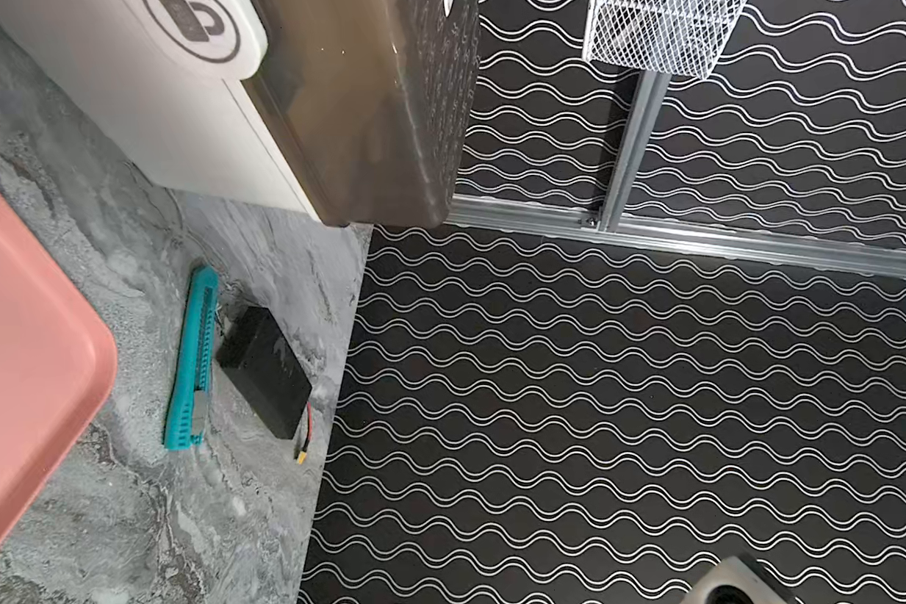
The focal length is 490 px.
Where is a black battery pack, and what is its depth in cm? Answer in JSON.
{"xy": [260, 364], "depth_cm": 47.7}
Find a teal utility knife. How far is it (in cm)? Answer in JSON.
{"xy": [187, 419], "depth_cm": 40.4}
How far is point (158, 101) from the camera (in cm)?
26.9
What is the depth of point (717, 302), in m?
0.86
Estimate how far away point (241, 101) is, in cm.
25.2
